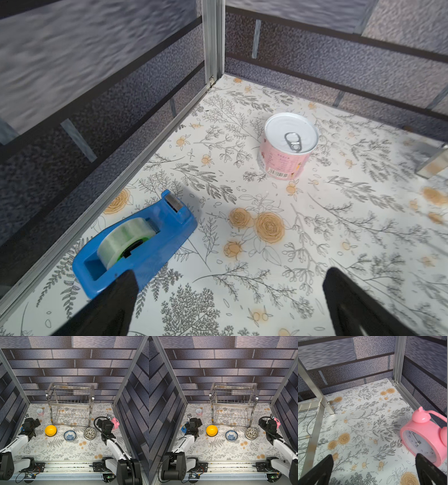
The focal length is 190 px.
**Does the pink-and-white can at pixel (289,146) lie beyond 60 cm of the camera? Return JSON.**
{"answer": false}

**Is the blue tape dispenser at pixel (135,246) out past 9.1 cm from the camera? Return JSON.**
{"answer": true}

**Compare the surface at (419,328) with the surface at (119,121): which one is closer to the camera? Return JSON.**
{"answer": "surface at (419,328)"}

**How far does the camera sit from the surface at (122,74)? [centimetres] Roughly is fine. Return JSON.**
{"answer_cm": 28}

